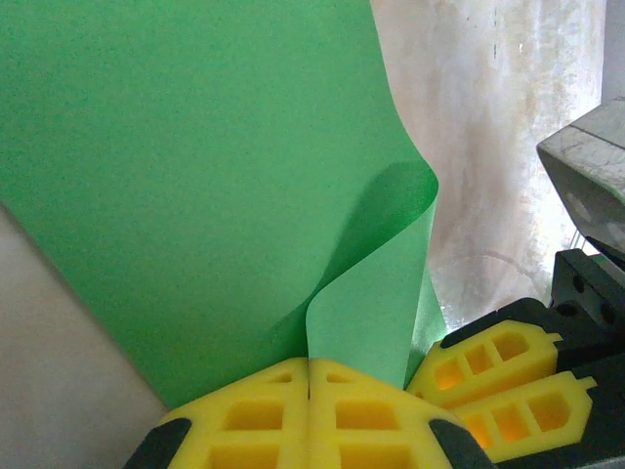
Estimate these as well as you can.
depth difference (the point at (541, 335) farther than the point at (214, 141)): 5.4 centimeters
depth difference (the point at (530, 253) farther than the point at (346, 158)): 15.9 centimeters
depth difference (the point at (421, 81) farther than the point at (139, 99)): 6.6 centimeters
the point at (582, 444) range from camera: 9.8 centimeters
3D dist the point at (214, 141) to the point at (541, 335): 12.2 centimeters
